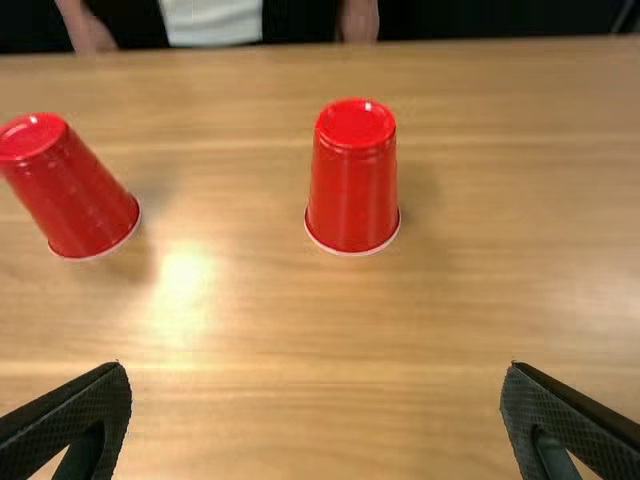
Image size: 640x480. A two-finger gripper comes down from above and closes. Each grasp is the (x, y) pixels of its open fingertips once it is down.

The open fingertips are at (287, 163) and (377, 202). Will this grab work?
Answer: No

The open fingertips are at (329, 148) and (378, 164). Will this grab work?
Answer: No

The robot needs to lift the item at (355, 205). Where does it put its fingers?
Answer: [[301, 160], [407, 162]]

